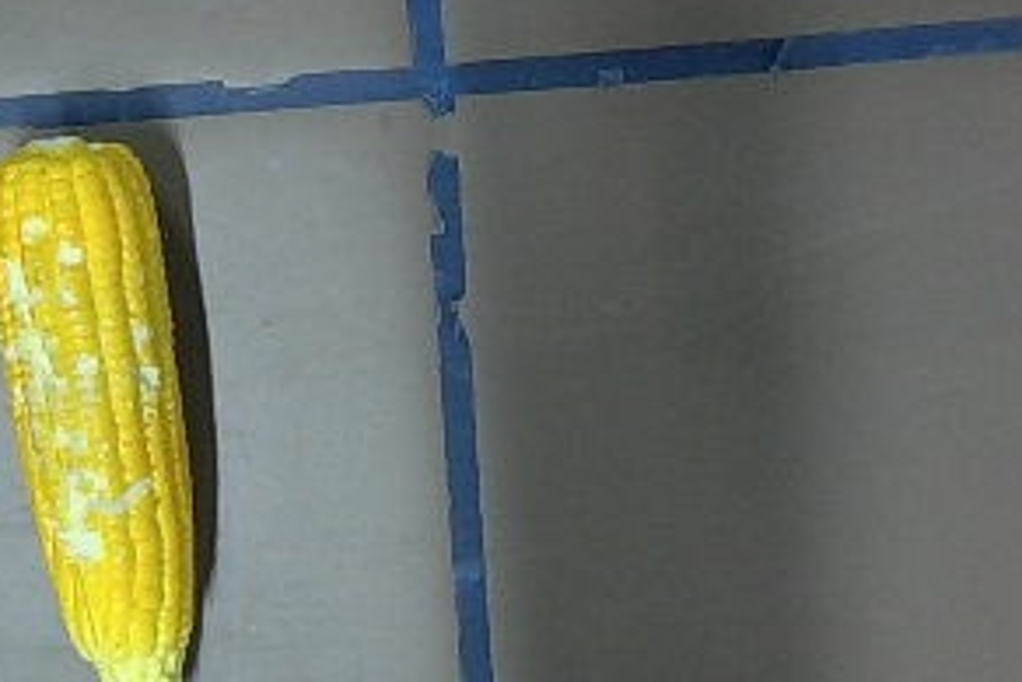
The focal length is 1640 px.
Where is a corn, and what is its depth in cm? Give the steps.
Pixel: (68, 218)
Endpoints: (19, 451), (185, 424)
Size in pixels = √((185 - 19)² + (451 - 424)²) = 168 px
Real size ≈ 4.6 cm
Depth = focal length · real size / size in pixels = 1640 · 4.6 / 168 = 44.9 cm
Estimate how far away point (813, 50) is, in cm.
47.5
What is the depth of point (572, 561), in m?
0.51
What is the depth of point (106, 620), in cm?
46.6
